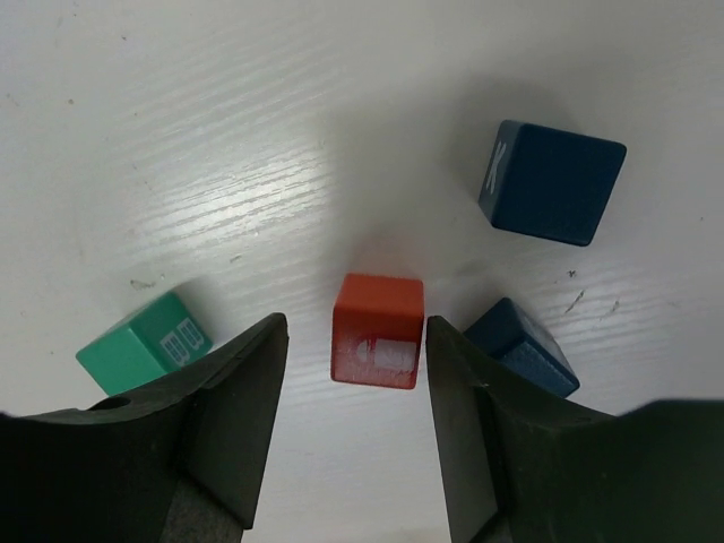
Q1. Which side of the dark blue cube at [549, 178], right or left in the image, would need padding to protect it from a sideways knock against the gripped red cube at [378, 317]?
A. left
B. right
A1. A.

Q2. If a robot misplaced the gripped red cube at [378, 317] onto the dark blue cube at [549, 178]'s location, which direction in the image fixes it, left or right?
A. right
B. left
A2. B.

